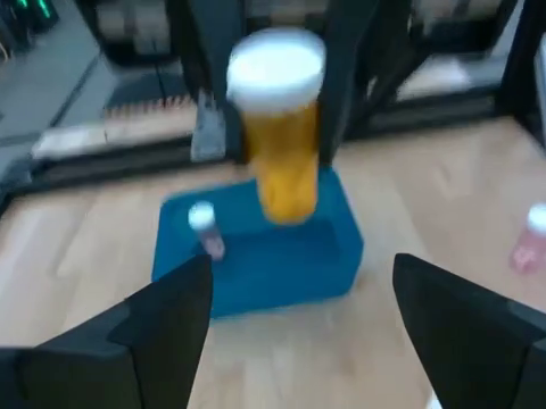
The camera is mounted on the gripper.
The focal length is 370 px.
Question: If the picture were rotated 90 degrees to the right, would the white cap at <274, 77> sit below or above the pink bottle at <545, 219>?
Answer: above

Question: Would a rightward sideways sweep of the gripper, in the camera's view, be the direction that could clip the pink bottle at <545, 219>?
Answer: yes

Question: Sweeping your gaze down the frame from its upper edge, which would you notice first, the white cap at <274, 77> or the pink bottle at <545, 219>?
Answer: the white cap

